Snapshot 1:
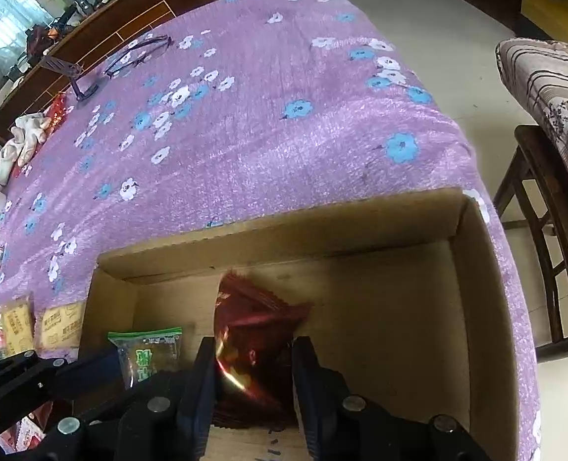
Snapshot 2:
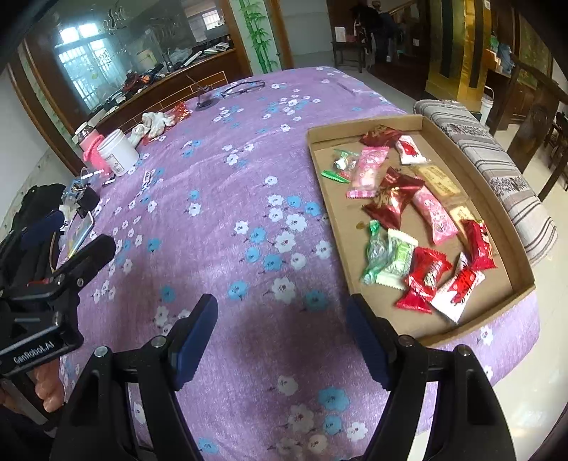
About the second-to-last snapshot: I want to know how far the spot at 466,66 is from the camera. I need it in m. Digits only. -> 1.159
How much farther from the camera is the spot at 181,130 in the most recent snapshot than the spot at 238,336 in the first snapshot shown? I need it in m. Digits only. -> 0.372
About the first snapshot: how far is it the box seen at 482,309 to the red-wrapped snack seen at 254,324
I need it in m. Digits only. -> 0.089
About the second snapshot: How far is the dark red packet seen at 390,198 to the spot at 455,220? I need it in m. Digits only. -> 0.084
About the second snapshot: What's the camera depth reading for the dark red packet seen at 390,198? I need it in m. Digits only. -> 0.206
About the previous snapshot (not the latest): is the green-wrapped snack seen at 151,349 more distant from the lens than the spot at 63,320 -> No
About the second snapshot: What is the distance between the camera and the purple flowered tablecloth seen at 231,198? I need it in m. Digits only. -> 0.299
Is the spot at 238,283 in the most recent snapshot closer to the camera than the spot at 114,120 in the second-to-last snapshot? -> Yes
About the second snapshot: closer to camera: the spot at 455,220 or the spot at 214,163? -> spot at 455,220
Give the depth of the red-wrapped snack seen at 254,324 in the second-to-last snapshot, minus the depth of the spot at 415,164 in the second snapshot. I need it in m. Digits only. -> -0.133
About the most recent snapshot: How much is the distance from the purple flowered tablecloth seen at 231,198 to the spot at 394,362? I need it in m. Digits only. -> 0.280
